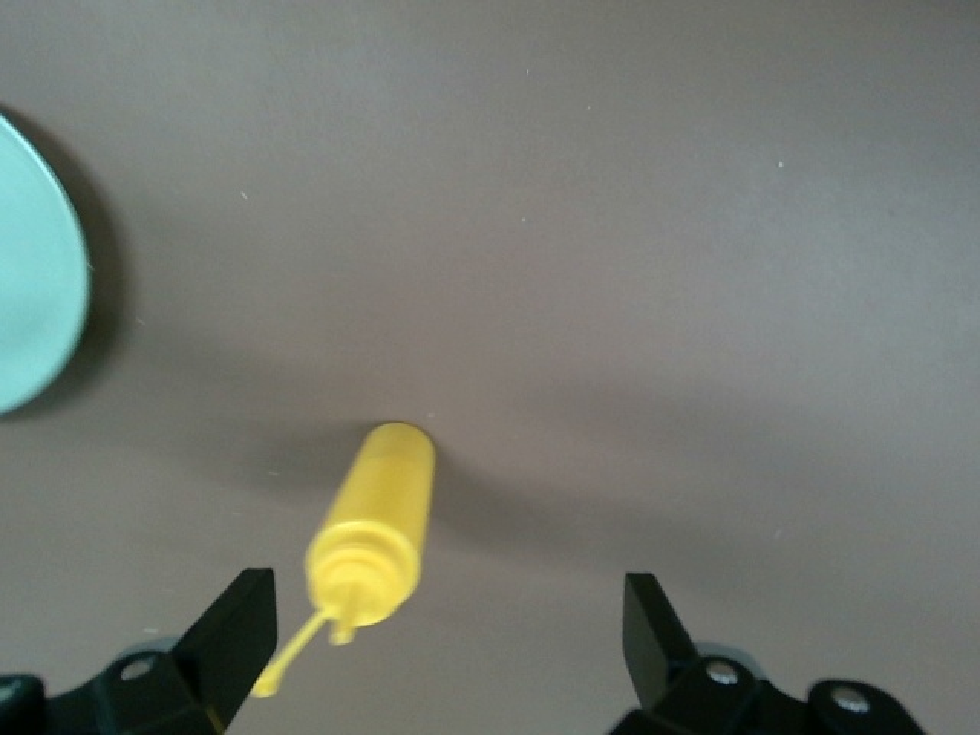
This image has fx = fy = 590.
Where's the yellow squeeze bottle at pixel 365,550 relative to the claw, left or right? left
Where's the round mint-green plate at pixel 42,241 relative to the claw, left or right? left
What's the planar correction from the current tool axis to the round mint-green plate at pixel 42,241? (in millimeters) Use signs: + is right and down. -253, -114
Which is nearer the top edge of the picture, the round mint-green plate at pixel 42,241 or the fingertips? the round mint-green plate at pixel 42,241
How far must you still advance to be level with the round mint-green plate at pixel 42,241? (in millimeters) 198
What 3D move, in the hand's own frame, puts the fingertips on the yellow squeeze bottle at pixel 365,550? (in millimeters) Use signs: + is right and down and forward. -42, 26, 83
